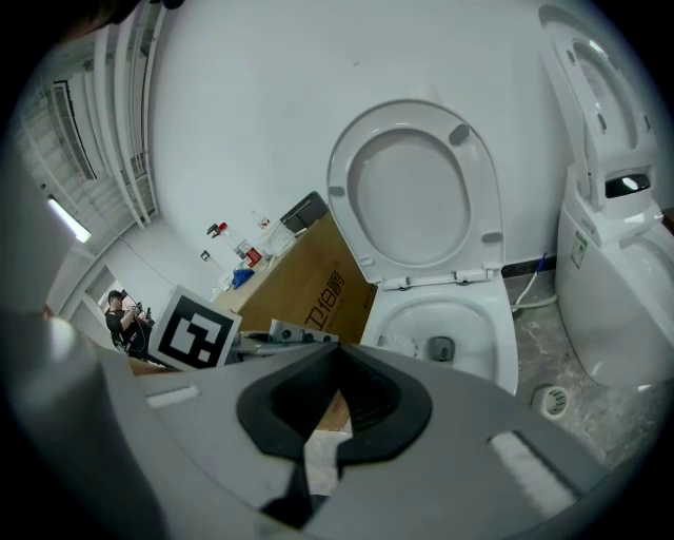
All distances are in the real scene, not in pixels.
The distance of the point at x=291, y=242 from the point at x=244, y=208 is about 0.718 m.
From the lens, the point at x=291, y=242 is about 0.545 m away.
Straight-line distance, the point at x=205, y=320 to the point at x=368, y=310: 0.730 m.
